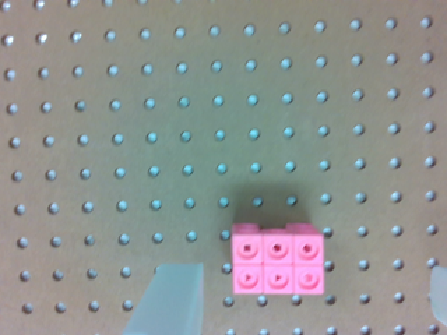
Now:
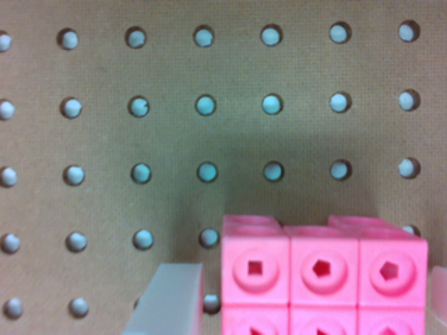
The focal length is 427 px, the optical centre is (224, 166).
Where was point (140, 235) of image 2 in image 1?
[190, 233]
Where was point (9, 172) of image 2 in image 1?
[122, 203]
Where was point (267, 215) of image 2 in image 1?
[255, 223]
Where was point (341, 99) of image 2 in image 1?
[290, 165]
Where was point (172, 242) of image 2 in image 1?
[206, 238]
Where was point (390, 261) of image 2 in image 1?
[308, 244]
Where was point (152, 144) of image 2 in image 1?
[196, 188]
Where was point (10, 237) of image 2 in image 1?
[123, 236]
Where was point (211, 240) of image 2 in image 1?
[226, 236]
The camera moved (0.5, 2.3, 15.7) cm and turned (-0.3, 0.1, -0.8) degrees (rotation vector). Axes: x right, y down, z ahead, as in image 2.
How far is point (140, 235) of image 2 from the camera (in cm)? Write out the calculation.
Match in image 1: (190, 233)
Lens distortion: small
With the camera's turn undone = (190, 233) rotated by (0.3, -0.1, 0.8) degrees = (188, 230)
Disparity in x = 188 - 140 = 48 px
Pixels from centre = 188 - 224 = -36 px
Depth = (focal length * move right - pixels from centre * move ahead) / disparity = (427 * 0.5 - (-36) * 15.7) / 48 = (213.5 - (-565.2)) / 48 = 778.7 / 48 = 16.2 cm
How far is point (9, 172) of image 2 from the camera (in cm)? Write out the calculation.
Match in image 1: (122, 203)
Lens distortion: small
With the camera's turn undone = (122, 203) rotated by (0.3, -0.1, 0.8) degrees = (121, 199)
Disparity in x = 121 - 9 = 112 px
Pixels from centre = 121 - 224 = -103 px
Depth = (focal length * move right - pixels from centre * move ahead) / disparity = (427 * 0.5 - (-103) * 15.7) / 112 = (213.5 - (-1617.1)) / 112 = 1830.6 / 112 = 16.3 cm
